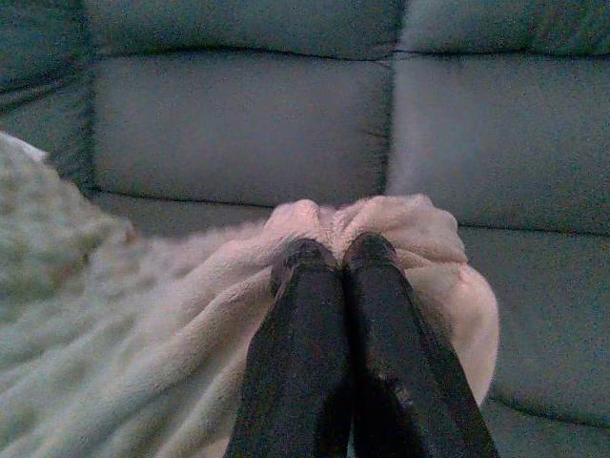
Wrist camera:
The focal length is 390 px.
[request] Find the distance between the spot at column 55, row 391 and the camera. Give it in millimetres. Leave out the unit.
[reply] 106
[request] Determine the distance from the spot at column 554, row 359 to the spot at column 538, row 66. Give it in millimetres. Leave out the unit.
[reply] 449
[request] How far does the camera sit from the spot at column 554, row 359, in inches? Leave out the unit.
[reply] 18.0
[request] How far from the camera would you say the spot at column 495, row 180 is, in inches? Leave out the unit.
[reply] 24.7
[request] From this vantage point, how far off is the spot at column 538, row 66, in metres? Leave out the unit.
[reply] 0.615
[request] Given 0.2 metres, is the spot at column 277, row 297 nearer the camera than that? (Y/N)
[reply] Y
